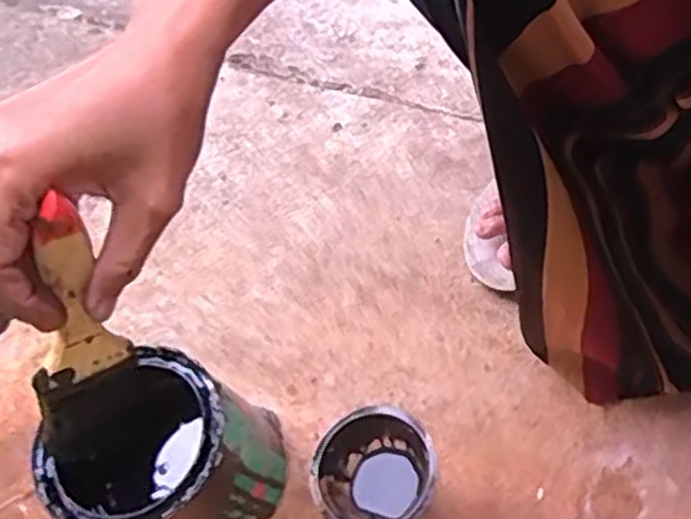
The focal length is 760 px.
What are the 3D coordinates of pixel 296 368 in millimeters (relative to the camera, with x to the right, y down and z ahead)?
(-31, 78, 564)

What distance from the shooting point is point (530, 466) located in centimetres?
50.3

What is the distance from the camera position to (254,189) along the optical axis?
633 mm

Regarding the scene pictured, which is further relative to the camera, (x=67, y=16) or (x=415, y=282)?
(x=67, y=16)

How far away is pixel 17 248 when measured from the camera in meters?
0.303

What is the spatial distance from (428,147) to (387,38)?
147 millimetres

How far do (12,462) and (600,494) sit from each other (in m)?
0.403

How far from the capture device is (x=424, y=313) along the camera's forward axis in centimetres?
56.2

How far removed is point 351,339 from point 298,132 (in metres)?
0.189

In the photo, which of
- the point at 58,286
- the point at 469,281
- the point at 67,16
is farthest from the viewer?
the point at 67,16

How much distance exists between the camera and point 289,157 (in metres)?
0.641

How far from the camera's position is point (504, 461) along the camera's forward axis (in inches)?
20.01

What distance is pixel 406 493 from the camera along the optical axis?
0.524 meters

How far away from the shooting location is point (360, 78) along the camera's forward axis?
66.6 cm

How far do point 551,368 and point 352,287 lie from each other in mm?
161

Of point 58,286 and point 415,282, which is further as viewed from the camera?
point 415,282

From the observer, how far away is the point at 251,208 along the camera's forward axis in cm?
62.9

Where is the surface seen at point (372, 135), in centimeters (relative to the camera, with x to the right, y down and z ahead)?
(2.6, -10.4, 63.2)

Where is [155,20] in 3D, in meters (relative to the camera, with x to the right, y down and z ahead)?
(-0.075, -0.098, 0.323)

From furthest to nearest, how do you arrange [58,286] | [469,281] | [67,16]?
[67,16] > [469,281] > [58,286]

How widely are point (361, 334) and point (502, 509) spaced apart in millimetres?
159

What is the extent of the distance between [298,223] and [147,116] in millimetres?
306
